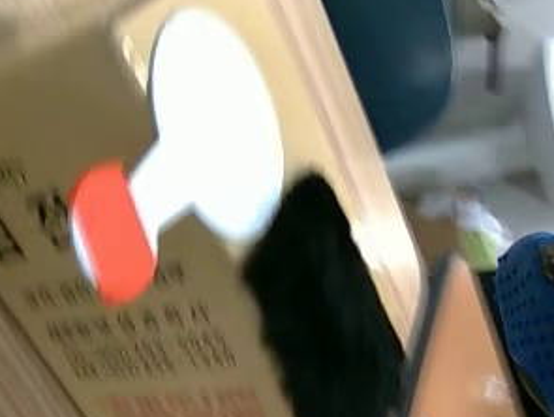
**Let me know whether the spot at pixel (365,55) is farther from the camera than 200cm.
Options: Yes | No**
No

**how much further back is the spot at pixel (515,224) compared to the spot at pixel (30,198)
Options: 220.7cm | 447.0cm | 155.1cm | 314.1cm**
220.7cm

**In this picture, how far from the camera is the spot at pixel (81,376)?
Options: 27.2cm | 17.6cm**
27.2cm

**Estimate the distance between the camera and the spot at pixel (61,70).
Options: 19.8cm | 13.1cm**
19.8cm

**At what distance from the camera does the spot at pixel (198,6) appear?
Options: 22.6cm | 48.6cm | 104.6cm**
22.6cm

**what is distance of the spot at pixel (102,141) to the camera
Options: 6.8cm | 11.8cm | 3.9cm | 20.7cm**
20.7cm

